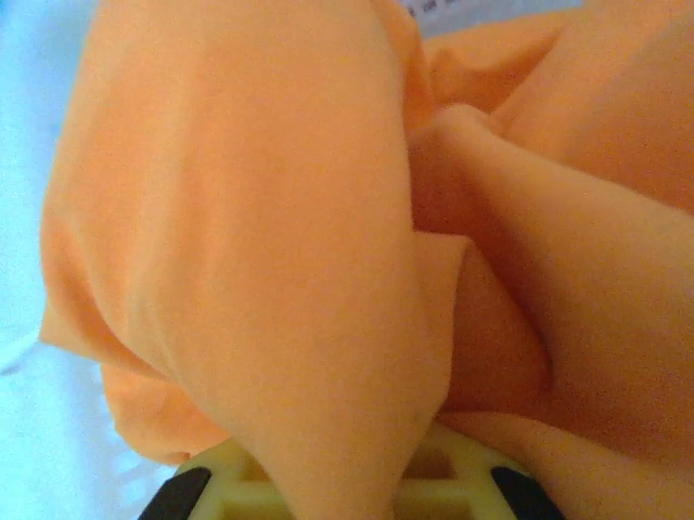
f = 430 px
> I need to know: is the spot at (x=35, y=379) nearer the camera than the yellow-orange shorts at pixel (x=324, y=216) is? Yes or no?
No
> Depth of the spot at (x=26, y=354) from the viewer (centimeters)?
13.6
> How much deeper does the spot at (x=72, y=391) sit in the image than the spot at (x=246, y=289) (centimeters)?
7.6
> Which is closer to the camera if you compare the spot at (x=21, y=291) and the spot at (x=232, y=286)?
spot at (x=232, y=286)
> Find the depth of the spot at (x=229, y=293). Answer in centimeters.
6.0
